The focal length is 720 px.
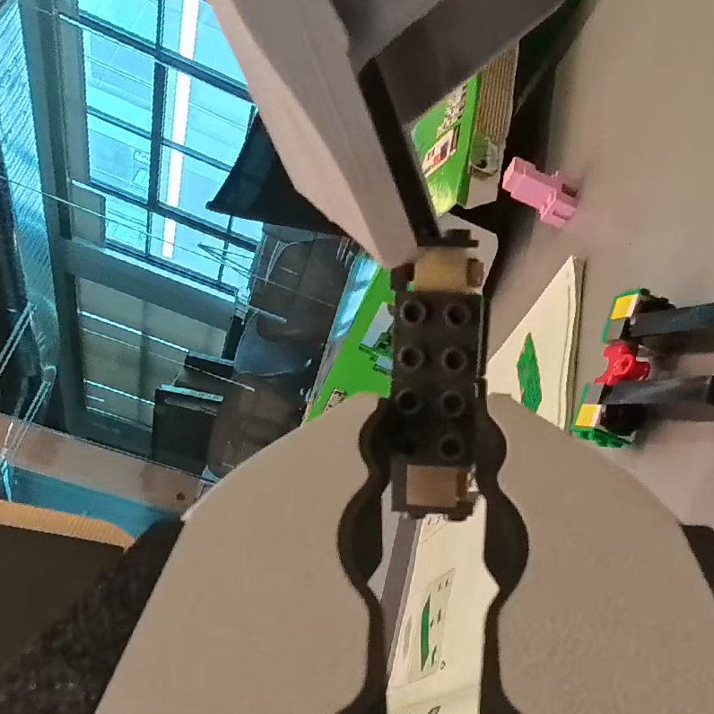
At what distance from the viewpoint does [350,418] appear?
0.117 meters

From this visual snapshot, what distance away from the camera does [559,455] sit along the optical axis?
105mm

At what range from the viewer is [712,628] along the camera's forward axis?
0.073m

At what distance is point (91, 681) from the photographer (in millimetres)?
72

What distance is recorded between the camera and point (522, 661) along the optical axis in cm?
7.0

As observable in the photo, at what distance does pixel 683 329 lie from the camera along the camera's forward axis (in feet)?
0.674
